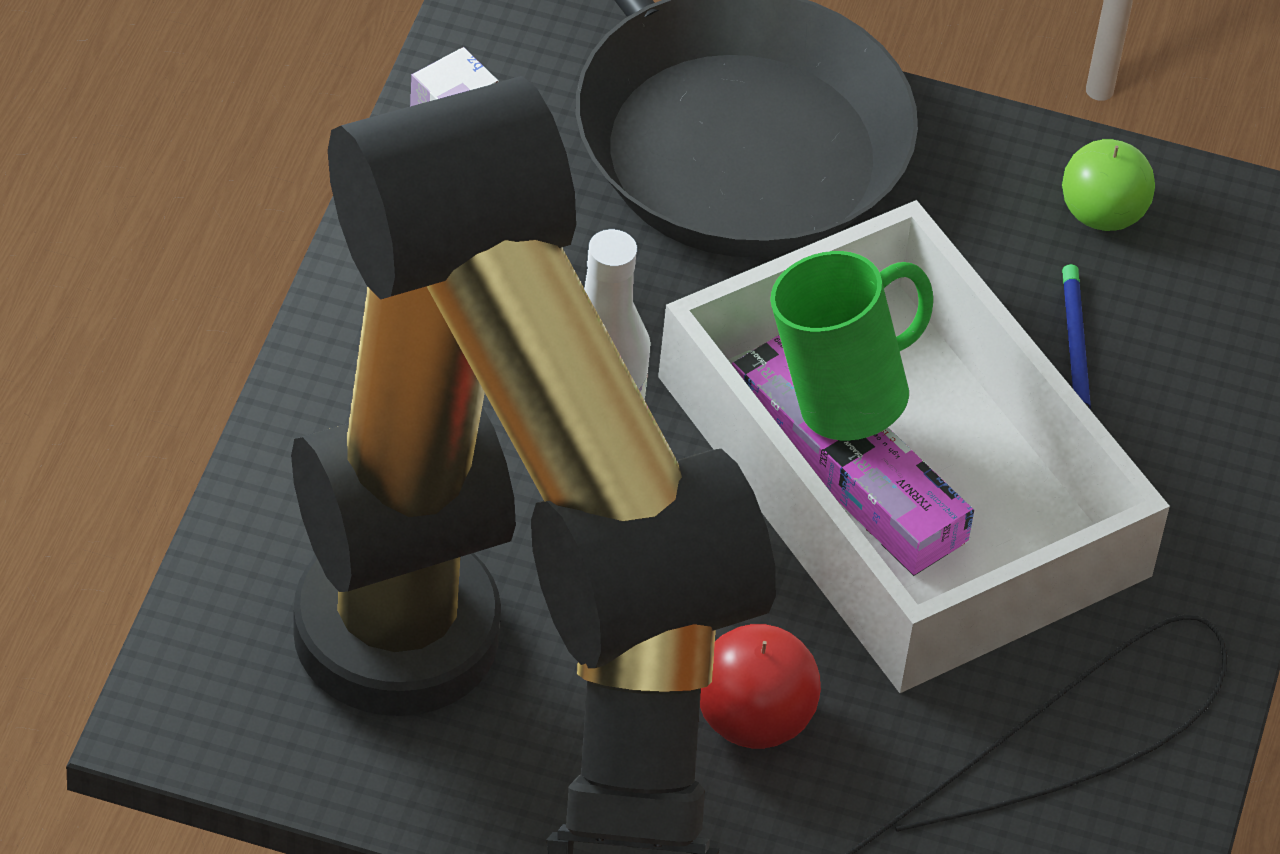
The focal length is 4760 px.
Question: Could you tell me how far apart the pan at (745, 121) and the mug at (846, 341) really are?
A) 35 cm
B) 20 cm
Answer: A)

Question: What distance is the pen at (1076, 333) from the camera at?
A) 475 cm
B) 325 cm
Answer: B)

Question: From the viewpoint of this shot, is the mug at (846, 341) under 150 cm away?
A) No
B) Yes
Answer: A)

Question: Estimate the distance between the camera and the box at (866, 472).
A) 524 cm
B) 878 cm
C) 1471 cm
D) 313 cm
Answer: D)

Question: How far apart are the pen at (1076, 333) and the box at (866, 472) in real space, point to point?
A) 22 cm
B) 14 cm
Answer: A)

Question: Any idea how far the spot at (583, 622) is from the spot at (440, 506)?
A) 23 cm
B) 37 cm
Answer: A)

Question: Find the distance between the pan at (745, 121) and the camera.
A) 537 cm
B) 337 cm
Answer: B)

